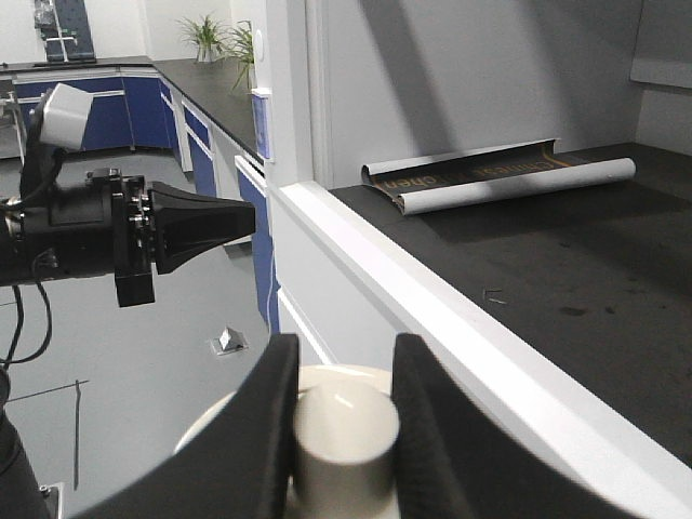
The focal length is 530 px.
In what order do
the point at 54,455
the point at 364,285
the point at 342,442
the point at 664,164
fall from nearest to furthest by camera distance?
the point at 342,442
the point at 364,285
the point at 664,164
the point at 54,455

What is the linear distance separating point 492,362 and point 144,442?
1294 mm

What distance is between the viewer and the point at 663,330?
0.513 metres

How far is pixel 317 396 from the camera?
0.360 ft

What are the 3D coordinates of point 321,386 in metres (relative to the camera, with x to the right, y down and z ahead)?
(-0.006, 0.030, 0.112)

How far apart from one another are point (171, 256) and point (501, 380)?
0.885 ft

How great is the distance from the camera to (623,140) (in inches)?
46.20

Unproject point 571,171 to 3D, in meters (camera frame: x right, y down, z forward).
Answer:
(0.356, -0.116, 0.868)

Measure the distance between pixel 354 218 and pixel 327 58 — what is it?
0.277 meters

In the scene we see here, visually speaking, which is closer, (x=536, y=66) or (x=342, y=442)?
(x=342, y=442)

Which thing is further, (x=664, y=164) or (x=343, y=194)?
(x=664, y=164)

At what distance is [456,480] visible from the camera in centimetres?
6.8

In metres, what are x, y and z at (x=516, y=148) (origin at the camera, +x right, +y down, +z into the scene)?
(0.322, -0.184, 1.044)

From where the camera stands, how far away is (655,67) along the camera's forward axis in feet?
3.518

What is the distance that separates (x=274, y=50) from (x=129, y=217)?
53.1 cm

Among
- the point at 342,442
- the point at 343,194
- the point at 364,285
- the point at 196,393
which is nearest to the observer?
the point at 342,442

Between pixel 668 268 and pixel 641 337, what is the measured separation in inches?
6.83

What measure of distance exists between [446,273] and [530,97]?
1.866ft

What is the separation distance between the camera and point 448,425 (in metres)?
0.082

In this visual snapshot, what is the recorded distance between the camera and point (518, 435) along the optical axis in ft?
1.316

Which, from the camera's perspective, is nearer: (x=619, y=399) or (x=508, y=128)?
(x=619, y=399)

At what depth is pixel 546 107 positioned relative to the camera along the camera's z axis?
3.490 ft

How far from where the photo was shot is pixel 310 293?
2.783 feet
